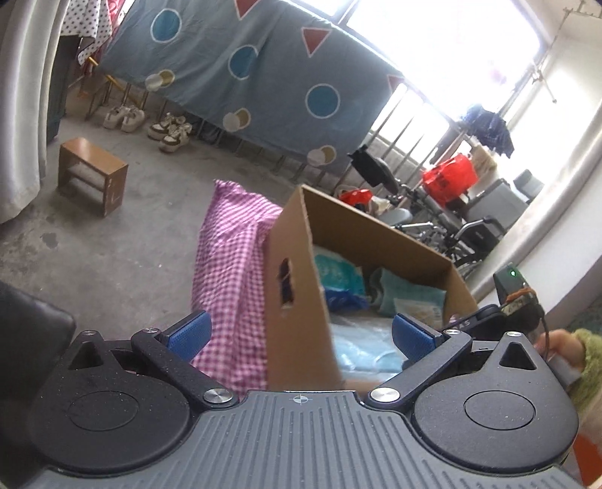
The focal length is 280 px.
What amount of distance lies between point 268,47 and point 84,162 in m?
1.109

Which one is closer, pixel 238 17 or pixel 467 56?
pixel 238 17

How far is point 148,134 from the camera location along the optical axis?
1.320m

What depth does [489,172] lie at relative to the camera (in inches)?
69.91

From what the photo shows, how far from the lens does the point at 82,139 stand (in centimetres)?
75.8

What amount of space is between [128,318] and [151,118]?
4.300ft

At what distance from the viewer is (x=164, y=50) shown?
1.155 m

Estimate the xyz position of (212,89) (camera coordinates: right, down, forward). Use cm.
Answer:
(-50.4, -89.9, 135.3)

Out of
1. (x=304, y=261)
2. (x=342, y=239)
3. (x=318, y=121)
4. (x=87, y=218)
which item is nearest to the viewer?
(x=304, y=261)

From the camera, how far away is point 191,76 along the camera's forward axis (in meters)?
1.285

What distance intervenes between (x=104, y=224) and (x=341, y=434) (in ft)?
3.387

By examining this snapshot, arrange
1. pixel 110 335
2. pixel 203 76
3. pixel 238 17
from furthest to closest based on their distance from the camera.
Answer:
1. pixel 203 76
2. pixel 238 17
3. pixel 110 335

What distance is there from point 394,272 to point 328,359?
0.342m

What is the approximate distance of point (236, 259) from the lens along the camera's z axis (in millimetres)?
330

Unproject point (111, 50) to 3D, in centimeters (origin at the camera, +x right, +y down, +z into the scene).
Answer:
(-111.2, -115.7, 104.4)

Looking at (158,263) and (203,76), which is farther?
(203,76)

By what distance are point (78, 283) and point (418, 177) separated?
6.689 feet

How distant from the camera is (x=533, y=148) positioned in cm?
140.6

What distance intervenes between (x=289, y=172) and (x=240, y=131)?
16.97 inches

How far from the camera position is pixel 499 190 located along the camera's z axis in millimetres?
1465

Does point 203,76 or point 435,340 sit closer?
point 435,340

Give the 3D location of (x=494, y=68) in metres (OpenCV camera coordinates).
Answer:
(1.462, -1.375, 1.444)

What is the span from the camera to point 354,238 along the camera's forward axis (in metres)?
0.437
